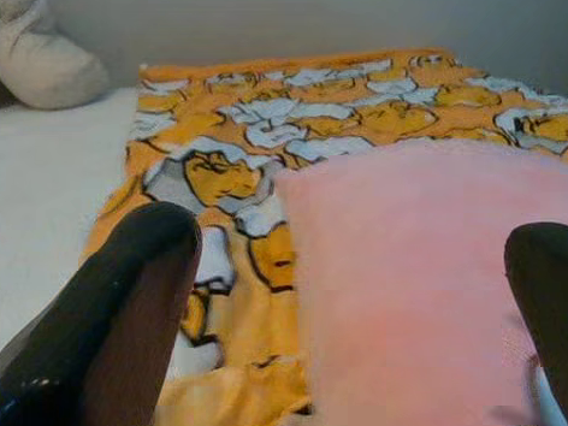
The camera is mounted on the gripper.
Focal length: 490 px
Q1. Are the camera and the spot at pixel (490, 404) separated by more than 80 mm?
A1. Yes.

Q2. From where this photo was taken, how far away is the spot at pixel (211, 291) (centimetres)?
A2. I'd estimate 39.6 cm.

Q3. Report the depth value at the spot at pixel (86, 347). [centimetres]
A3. The camera is 6.2 cm from the spot at pixel (86, 347).

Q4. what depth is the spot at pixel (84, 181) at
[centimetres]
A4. I'd say 69.2 cm.

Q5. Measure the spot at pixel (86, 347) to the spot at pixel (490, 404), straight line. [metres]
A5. The distance is about 0.121 m.

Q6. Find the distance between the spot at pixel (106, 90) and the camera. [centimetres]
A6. Approximately 109.8 cm.

